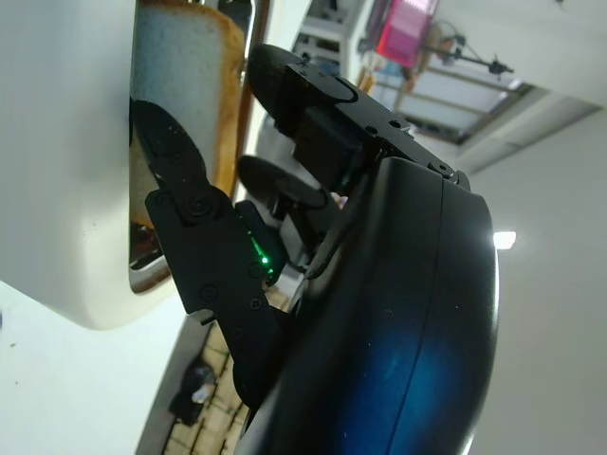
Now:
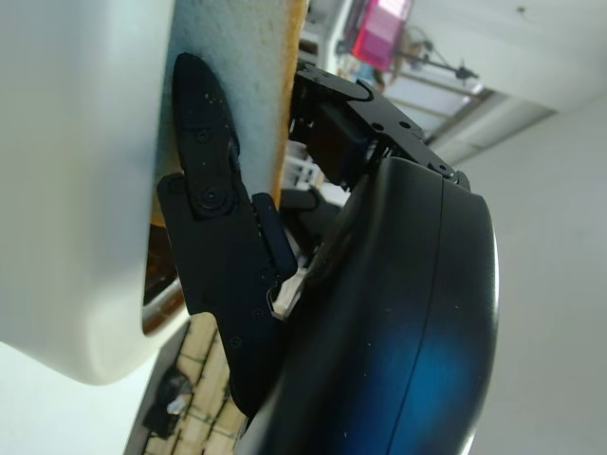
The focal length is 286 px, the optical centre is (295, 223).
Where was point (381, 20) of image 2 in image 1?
[407, 15]
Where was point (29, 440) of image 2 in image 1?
[52, 408]
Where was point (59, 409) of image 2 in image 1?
[81, 381]
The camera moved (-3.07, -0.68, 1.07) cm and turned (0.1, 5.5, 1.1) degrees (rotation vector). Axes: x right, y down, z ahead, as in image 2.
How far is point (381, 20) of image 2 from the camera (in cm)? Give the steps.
In image 1: (407, 15)
Lens distortion: small
With the camera's turn undone = (407, 15) rotated by (-0.1, -5.5, -1.1) degrees = (372, 20)
Parallax in x = 372 - 381 = -9 px, too small to triangulate
Depth ≈ 110.9 cm
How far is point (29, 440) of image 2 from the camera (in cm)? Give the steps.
In image 1: (52, 408)
Lens distortion: too large to triangulate
Depth ≈ 29.4 cm
